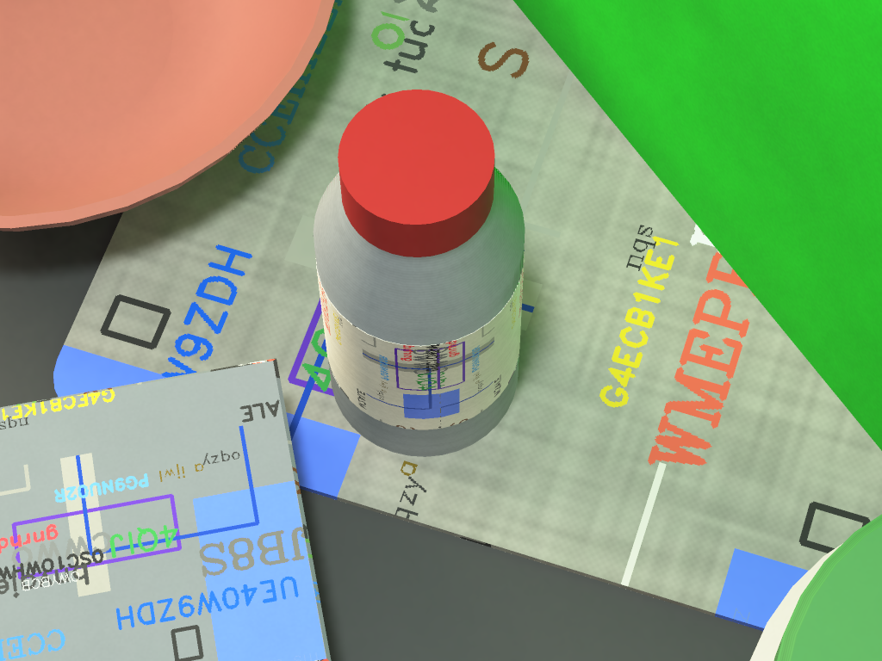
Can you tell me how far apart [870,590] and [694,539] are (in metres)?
0.14

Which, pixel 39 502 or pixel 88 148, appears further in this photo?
pixel 88 148

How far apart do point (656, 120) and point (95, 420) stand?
14.6 centimetres

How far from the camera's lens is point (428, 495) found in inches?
20.38

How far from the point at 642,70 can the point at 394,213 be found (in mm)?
109

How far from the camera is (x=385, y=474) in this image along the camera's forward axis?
1.706ft

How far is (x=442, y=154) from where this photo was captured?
44.6 centimetres

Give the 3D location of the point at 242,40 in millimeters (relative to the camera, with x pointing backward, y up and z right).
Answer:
(-559, 69, -48)

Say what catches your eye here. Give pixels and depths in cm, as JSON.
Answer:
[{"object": "bottle", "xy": [420, 275], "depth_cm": 45.4}]

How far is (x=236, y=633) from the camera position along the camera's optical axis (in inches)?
18.47

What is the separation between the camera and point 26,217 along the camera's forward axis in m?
0.51

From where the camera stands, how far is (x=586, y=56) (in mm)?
552

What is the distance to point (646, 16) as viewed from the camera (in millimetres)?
509

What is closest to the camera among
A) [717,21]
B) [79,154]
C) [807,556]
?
[717,21]

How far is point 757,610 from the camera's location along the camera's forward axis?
0.51 m

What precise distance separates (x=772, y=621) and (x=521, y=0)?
228 mm

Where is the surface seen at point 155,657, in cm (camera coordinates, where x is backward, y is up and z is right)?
(-46.7, -6.6, -5.7)

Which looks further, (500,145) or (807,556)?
(500,145)
